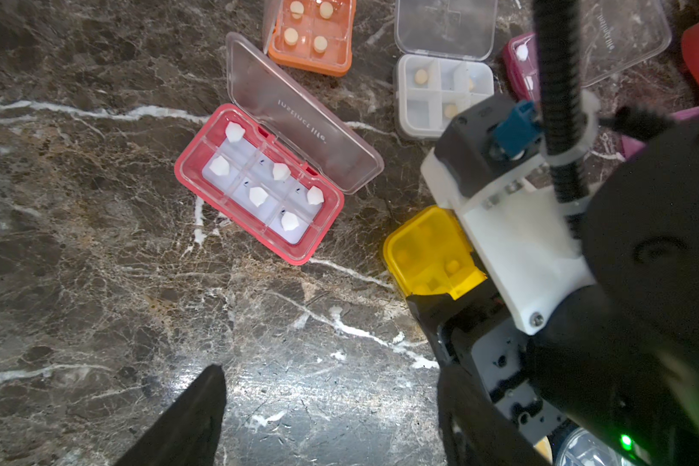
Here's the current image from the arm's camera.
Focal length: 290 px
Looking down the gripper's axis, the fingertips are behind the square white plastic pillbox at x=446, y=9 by 26.9 cm.
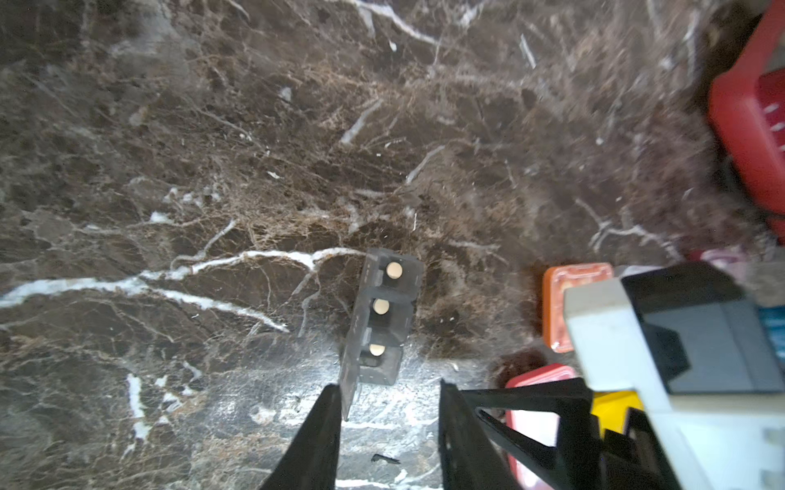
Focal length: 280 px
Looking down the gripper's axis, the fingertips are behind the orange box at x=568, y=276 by 13.3 cm.
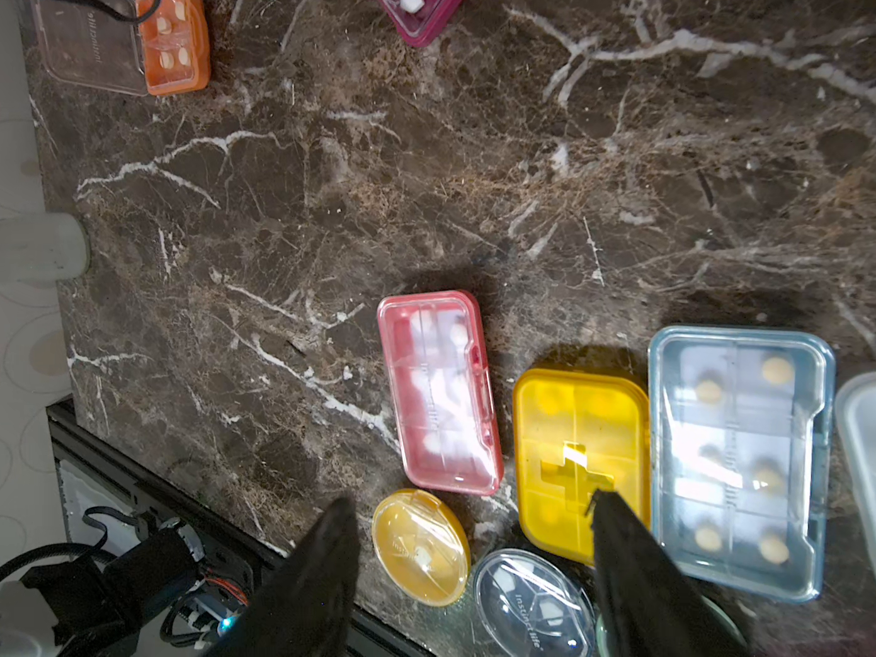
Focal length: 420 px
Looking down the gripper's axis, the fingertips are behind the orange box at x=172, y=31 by 29.7 cm.
